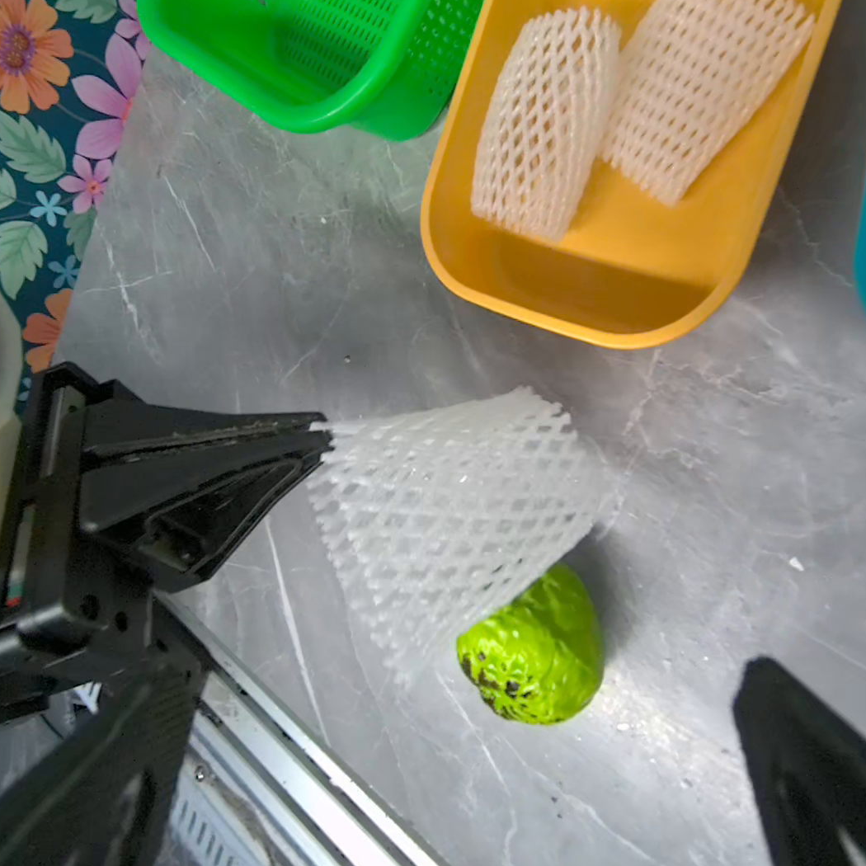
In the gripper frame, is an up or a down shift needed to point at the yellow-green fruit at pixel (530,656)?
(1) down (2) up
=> 1
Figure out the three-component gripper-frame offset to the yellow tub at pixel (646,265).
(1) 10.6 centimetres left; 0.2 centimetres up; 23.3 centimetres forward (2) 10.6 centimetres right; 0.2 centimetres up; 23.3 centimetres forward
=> 2
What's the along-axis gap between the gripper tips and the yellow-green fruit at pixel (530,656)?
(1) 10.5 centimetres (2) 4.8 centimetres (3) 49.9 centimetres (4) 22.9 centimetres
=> 1
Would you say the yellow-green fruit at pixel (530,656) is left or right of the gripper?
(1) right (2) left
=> 1
